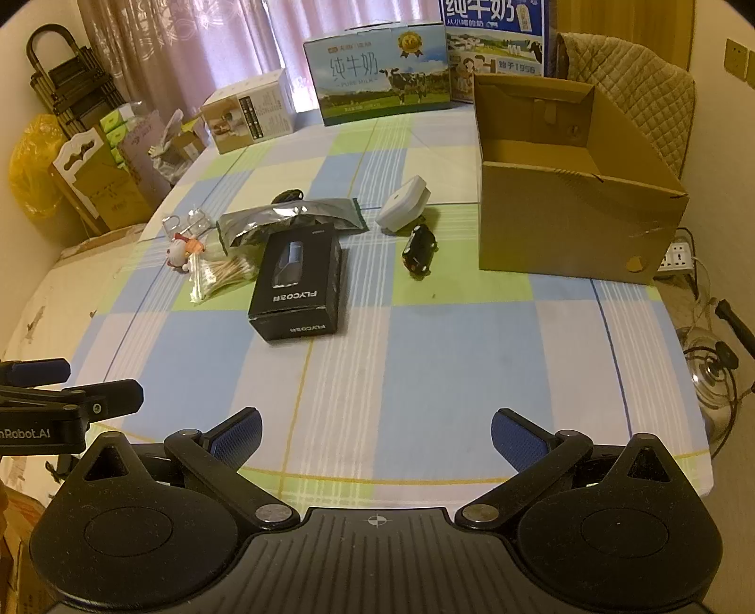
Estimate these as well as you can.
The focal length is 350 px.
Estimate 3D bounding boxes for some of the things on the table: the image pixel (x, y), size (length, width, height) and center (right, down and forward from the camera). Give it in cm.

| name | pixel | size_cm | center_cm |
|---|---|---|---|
| black shaver box | [296, 294] | [12.4, 8.2, 4.4] | [-7.8, -2.7, 36.4] |
| black toy car | [417, 255] | [6.1, 2.5, 2.6] | [4.7, -6.0, 37.8] |

